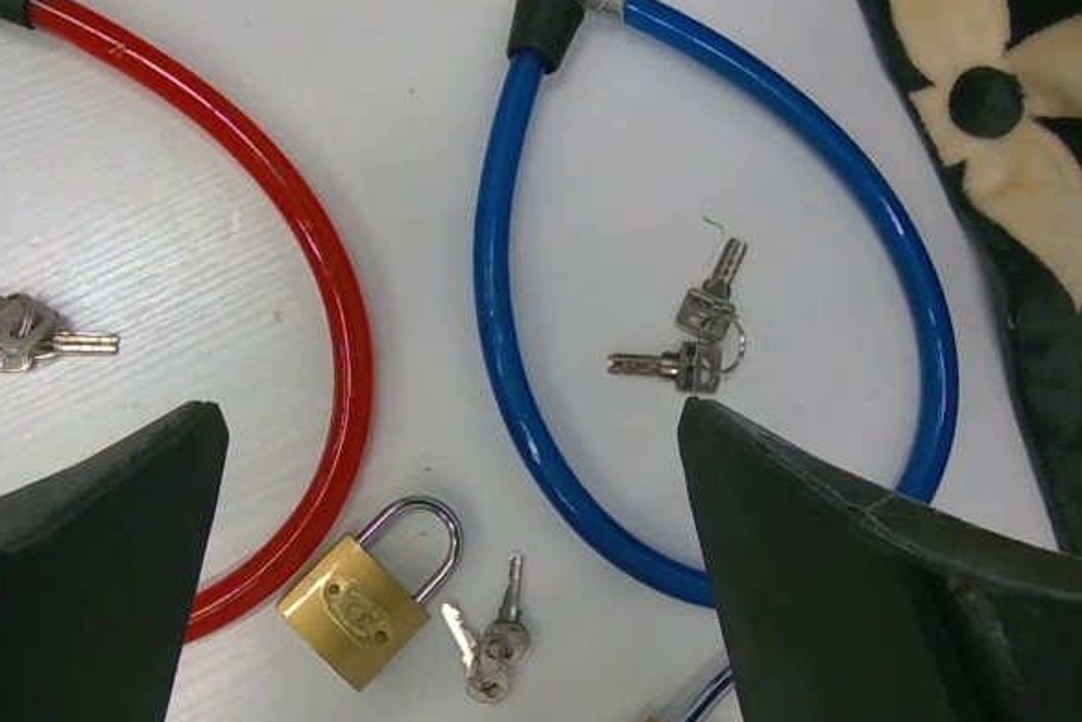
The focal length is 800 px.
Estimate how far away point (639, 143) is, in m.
0.291
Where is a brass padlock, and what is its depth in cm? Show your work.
Position in the image: (346, 608)
Edges: (315, 649), (454, 511)
Size in pixels = √((454 − 315)² + (649 − 511)²) = 196 px
Actual size ≈ 5.8 cm
Distance from the camera = focal length × actual size ÷ size in pixels = 800 × 5.8 ÷ 196 = 23.7 cm
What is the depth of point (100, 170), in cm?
25.7
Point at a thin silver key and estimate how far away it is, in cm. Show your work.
Position in the image: (689, 364)
Edges: (608, 367), (721, 367)
Size in pixels = 721 − 608 = 113 px
Actual size ≈ 4.1 cm
Distance from the camera = focal length × actual size ÷ size in pixels = 800 × 4.1 ÷ 113 = 29.0 cm
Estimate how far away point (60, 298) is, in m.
0.249
